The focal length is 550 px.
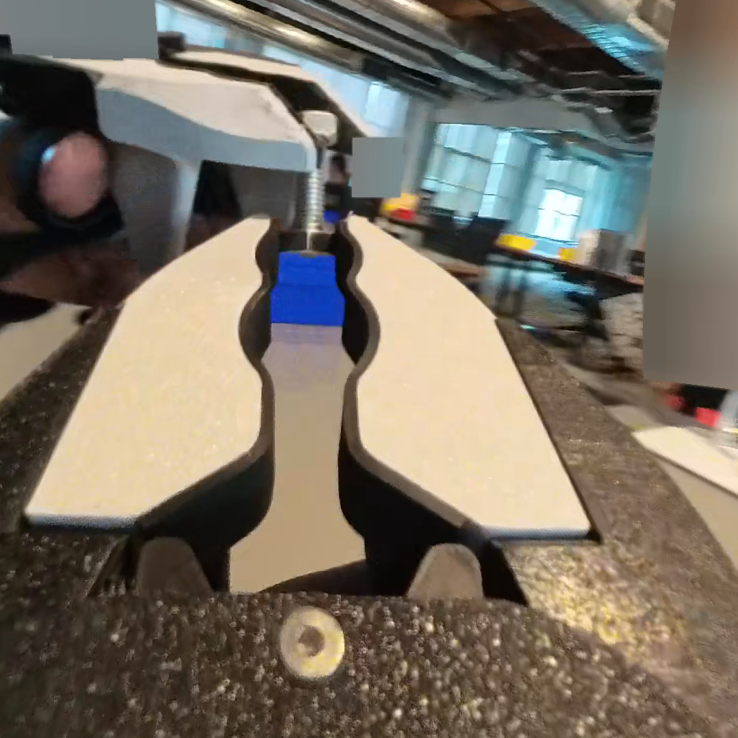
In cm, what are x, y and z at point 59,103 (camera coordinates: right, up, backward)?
(-8.3, 7.1, -12.8)

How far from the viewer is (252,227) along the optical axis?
0.110 meters

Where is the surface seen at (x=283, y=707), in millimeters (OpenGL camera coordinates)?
(-7, -26, -51)

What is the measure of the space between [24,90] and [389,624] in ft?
0.509

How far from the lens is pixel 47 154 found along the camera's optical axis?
0.135 metres

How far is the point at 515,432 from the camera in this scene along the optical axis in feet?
0.256

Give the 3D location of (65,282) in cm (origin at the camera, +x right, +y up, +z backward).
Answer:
(-11.7, 3.4, -19.7)

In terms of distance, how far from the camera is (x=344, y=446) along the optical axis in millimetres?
77

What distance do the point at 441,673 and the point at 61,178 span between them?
145 millimetres

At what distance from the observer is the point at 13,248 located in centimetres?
17.9

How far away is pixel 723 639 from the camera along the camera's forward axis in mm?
63

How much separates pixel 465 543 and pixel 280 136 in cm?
9.1

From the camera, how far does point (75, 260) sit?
187 millimetres

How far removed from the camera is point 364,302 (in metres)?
0.095

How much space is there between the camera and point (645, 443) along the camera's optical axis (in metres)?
0.590
